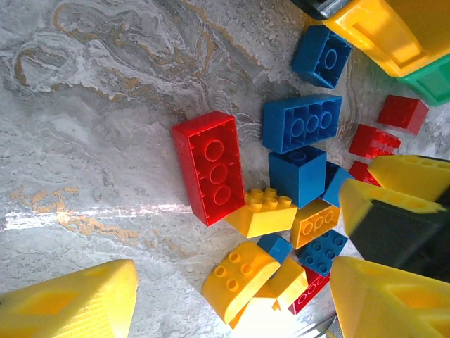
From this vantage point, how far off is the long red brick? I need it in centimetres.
approximately 16.3 cm

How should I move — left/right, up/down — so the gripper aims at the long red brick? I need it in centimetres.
1.2 cm to the left and 0.3 cm up

